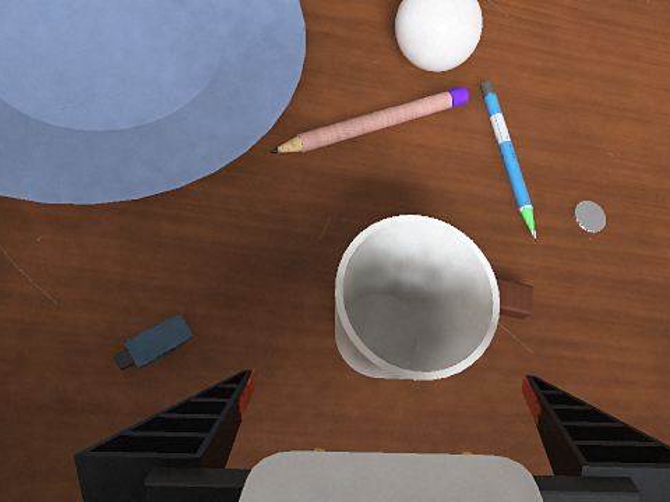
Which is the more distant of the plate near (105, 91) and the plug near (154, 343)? The plate is more distant.
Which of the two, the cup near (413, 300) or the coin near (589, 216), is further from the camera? It would be the coin.
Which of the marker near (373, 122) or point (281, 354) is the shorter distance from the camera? Point (281, 354) is nearer.
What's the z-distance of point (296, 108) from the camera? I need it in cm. Approximately 32.7 cm.
